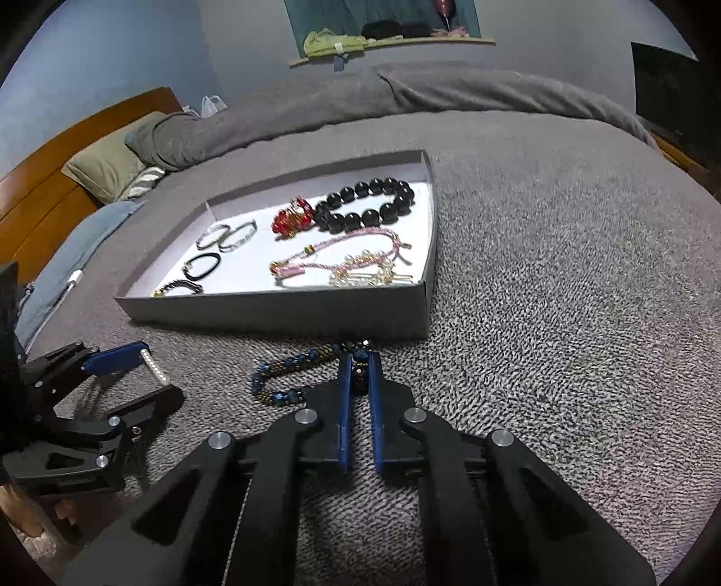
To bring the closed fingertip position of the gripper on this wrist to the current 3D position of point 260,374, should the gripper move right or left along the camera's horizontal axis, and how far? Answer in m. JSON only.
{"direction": "left", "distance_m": 0.052}

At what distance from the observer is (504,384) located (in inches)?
3.91

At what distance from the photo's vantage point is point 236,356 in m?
0.15

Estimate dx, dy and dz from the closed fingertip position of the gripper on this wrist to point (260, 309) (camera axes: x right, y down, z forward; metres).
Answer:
(-0.052, -0.029, 0.012)

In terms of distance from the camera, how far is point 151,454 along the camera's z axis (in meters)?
0.10

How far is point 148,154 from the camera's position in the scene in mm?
805

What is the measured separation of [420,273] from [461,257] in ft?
0.10

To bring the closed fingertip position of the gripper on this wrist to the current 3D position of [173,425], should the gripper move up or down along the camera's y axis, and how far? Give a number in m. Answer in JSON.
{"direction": "down", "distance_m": 0.037}

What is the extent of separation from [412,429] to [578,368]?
3.31 inches

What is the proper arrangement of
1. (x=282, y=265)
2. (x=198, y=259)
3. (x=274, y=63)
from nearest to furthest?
(x=282, y=265), (x=198, y=259), (x=274, y=63)

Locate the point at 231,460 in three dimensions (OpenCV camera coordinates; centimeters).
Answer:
(-3.4, 4.5, 6.0)

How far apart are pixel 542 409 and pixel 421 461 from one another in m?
0.06

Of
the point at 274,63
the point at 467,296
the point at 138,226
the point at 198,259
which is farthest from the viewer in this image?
the point at 274,63

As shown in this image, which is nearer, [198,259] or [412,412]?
[412,412]

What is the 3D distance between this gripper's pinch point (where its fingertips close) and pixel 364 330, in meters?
0.02

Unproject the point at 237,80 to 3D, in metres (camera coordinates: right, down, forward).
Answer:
(-1.041, -1.862, 1.699)

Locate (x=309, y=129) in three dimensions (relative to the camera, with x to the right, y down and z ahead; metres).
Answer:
(-0.129, -0.449, 0.647)

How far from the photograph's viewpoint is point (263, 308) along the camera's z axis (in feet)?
0.46

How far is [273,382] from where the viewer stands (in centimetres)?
13.2

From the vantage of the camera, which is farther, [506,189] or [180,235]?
[180,235]

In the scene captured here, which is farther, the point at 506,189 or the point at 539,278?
the point at 506,189

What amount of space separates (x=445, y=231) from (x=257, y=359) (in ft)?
0.50

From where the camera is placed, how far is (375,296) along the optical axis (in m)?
0.12

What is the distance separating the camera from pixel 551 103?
0.43m

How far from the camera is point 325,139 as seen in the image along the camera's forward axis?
0.51m

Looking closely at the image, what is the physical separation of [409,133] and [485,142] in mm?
145

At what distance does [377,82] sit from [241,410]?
2.546 ft
